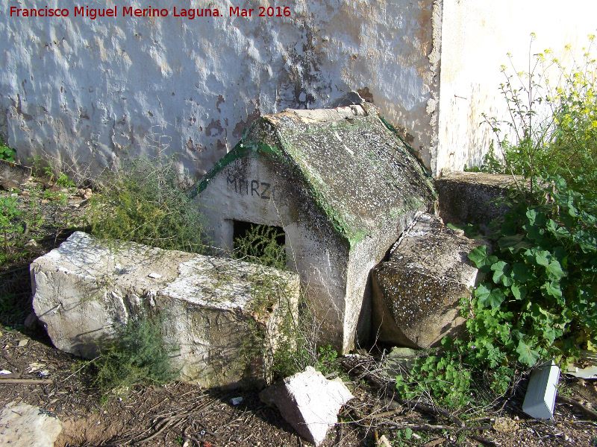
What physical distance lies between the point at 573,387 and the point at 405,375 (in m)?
0.98

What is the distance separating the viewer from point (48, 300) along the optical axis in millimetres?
3018

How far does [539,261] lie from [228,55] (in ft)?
10.7

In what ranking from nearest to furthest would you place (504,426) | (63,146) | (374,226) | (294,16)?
(504,426) → (374,226) → (294,16) → (63,146)

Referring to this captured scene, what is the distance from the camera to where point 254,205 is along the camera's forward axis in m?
3.19

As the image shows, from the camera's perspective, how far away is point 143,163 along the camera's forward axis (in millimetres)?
4379

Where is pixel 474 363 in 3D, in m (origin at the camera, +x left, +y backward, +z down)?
(-1.00, -2.75, 0.80)

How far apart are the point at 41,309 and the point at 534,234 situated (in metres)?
3.09

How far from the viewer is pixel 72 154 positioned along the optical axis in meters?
5.64

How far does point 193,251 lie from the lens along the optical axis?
345 cm

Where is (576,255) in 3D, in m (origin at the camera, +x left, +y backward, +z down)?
(-1.64, -2.86, 0.19)

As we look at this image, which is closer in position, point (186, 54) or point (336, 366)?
point (336, 366)

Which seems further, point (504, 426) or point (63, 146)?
point (63, 146)

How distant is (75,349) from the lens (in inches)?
121

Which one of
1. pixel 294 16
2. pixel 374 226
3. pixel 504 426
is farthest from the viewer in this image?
pixel 294 16

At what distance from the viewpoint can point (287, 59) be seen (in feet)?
14.0

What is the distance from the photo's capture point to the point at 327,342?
3037 millimetres

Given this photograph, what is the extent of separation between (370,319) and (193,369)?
3.80ft

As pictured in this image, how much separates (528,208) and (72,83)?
4.81 m

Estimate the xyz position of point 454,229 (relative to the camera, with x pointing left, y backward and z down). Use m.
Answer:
(-1.07, -3.33, 0.04)

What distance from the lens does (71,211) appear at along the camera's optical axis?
4.81 m

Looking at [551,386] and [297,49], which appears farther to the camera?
[297,49]

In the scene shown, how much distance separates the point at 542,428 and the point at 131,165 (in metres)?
3.38
